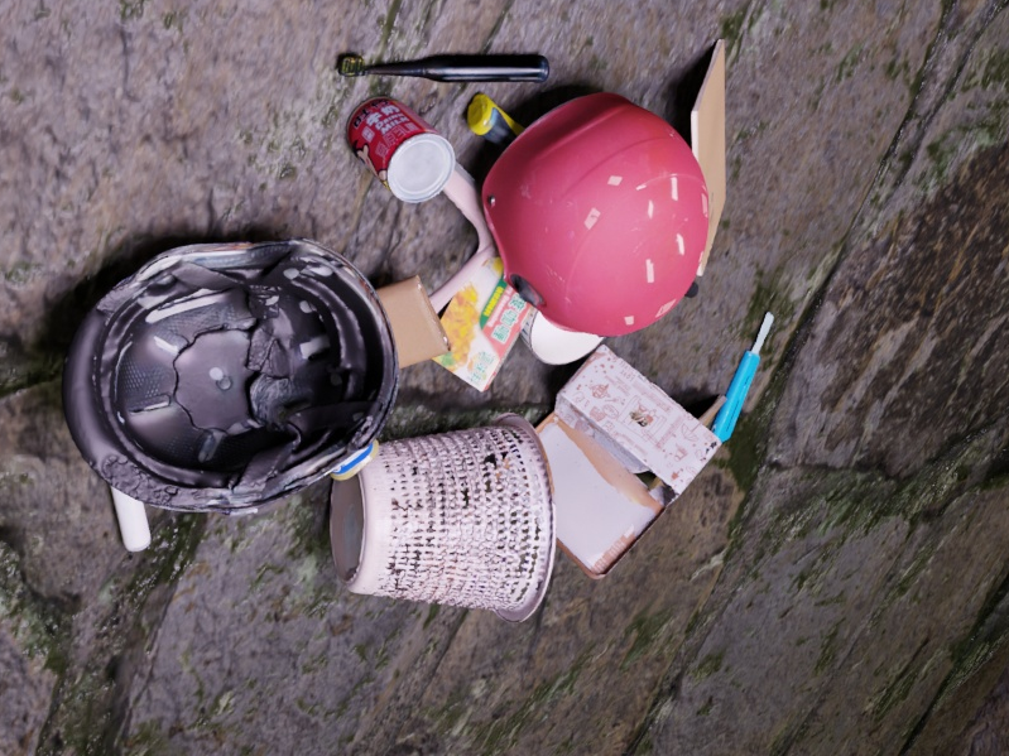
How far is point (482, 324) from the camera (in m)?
1.186
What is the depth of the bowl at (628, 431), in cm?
142.0
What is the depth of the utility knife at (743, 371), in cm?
155.1
